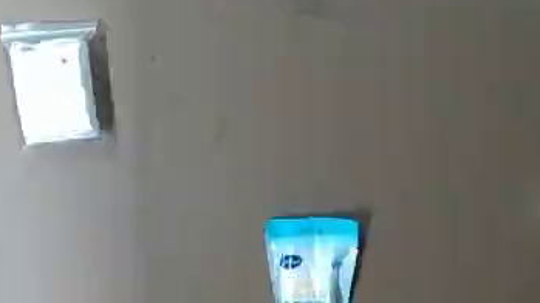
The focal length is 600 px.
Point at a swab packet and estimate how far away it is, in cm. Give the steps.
Pixel: (313, 251)
Opposite edges: (275, 300), (350, 297)
Size in pixels = √((350 - 275)² + (300 - 297)²) = 75 px
Real size ≈ 7.6 cm
Distance = focal length × real size / size in pixels = 600 × 7.6 / 75 = 60.8 cm
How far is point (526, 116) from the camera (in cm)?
58.4
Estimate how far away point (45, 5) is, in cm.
57.9
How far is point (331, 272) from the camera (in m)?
0.61
